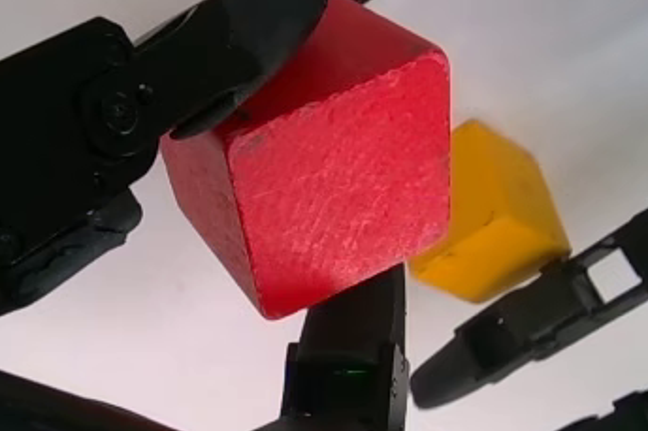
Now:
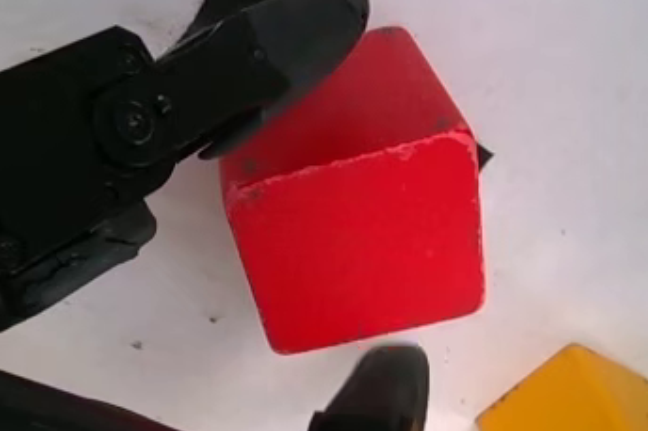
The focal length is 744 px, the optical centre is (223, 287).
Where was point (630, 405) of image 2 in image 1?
[506, 172]
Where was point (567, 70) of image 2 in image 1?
out of view
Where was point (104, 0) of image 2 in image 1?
out of view
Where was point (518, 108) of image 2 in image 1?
out of view
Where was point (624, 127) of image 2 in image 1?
out of view
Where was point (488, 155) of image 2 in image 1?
out of view
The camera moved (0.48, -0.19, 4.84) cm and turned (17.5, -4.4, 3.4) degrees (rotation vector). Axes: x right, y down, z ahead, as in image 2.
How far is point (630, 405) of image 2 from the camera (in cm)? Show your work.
Match in image 1: (506, 172)
Lens distortion: small
Without the rotation = (506, 172) rotated by (-17.5, 4.4, -3.4) degrees = (572, 382)
Parallax in x = 572 - 630 = -58 px
Pixels from centre = 572 - 223 = 349 px
Depth = (focal length · move right - pixels from centre · move ahead) / parallax = (744 · 0.48 - 349 · 4.84) / (-58) = (357.12 - 1689.16) / (-58) = -1332.04 / (-58) = 23.0 cm
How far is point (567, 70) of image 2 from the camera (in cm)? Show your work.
Match in image 1: out of view, so can't triangulate
Estimated depth ≈ 17.4 cm
